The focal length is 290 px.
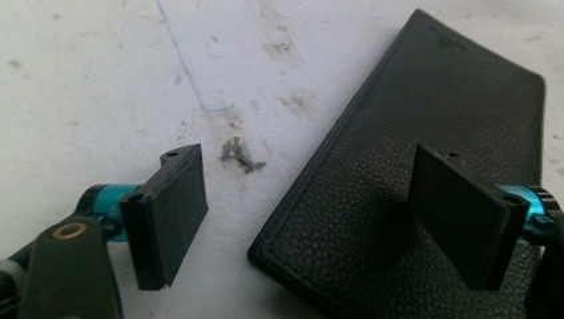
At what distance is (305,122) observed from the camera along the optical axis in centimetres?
13.5

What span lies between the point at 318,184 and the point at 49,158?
3.59 inches

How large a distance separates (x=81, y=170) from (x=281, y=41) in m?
0.116

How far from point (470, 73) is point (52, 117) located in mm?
204

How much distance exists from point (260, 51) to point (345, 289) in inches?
4.77

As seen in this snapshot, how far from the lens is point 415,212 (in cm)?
9.4

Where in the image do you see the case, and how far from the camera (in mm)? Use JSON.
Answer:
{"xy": [401, 118], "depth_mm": 124}

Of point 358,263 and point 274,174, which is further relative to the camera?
point 274,174

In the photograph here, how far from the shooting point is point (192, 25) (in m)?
0.148

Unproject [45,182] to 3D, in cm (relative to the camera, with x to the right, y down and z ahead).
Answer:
(-7.7, 0.8, 9.3)

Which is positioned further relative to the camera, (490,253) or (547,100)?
(547,100)

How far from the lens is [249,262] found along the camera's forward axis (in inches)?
3.85

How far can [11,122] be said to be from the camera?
0.100 meters

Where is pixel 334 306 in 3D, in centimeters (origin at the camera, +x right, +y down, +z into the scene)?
(1.4, 4.1, 7.9)

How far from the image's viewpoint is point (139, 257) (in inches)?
2.45

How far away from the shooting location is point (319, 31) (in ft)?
0.575

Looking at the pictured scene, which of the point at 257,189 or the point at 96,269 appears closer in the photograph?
the point at 96,269

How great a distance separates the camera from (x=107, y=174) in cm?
10.0
